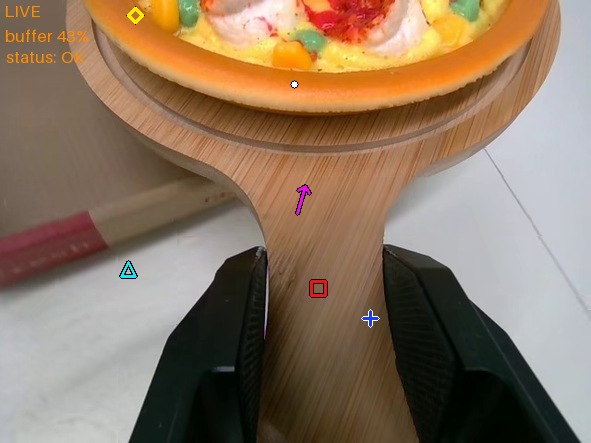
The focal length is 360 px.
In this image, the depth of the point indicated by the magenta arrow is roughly four inches.
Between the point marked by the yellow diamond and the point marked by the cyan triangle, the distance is four inches.
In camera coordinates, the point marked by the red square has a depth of four inches.
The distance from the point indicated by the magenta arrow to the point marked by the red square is one inch.
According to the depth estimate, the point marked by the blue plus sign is four inches from the camera.
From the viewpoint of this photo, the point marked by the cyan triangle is six inches away.
